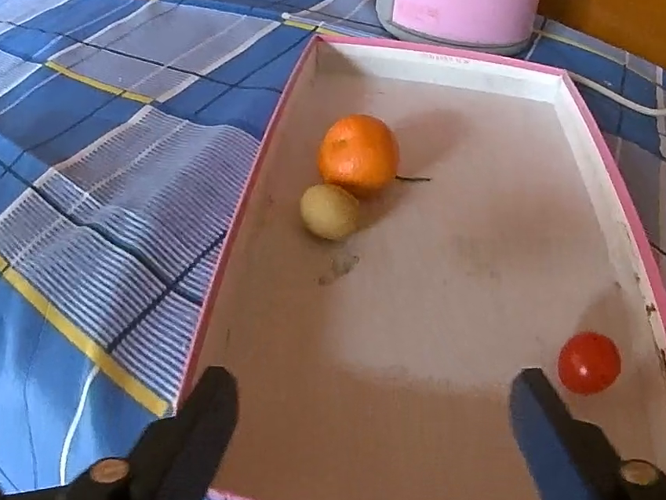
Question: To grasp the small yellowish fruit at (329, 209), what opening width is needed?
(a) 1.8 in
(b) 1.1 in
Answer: b

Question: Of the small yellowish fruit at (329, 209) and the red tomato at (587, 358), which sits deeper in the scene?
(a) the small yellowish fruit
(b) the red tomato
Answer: a

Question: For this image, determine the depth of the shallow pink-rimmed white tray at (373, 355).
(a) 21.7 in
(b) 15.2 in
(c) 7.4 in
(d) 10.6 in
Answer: c

